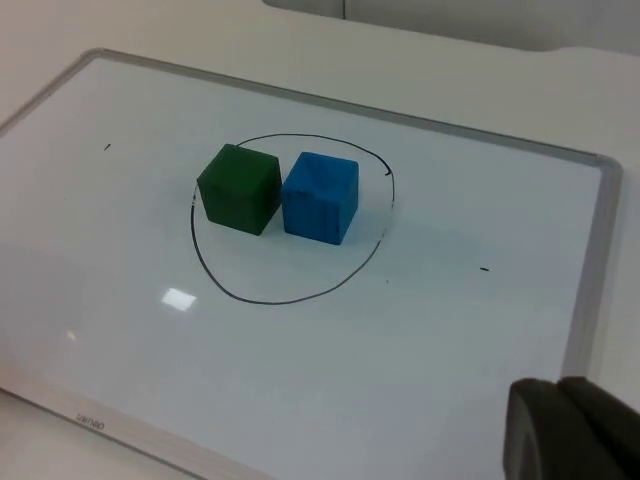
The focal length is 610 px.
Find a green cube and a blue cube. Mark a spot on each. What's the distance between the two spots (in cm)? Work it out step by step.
Green cube: pixel (241, 182), depth ≈ 48.6 cm
Blue cube: pixel (318, 195), depth ≈ 46.8 cm
Offset across the image ≈ 6.3 cm
Depth offset = 48.6 - 46.8 = 1.8 cm
Distance = √(offset across the image² + depth offset²) = √(6.3² + 1.8²) = 6.6 cm
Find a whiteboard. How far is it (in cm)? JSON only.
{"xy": [374, 379], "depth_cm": 42.5}
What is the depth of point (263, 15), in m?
0.77
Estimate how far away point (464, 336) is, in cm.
44.5
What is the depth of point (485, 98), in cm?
64.1
